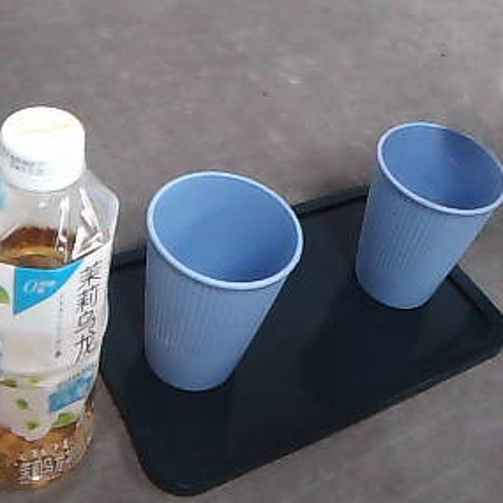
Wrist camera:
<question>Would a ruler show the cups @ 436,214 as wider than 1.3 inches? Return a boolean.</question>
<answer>True</answer>
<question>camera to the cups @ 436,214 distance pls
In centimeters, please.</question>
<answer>47.5 centimeters.</answer>
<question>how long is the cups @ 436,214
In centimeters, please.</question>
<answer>12.3 centimeters.</answer>
